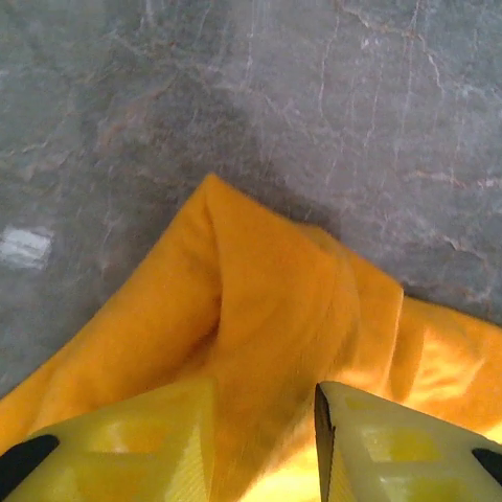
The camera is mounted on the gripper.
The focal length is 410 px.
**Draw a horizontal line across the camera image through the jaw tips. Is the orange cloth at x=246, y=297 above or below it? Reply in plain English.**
In the camera image, the orange cloth at x=246, y=297 is above the jaw tips.

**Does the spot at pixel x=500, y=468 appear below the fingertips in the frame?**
Yes.

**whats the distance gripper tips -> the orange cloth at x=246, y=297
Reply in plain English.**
The orange cloth at x=246, y=297 sits 1.0 inches from the gripper's fingertips.

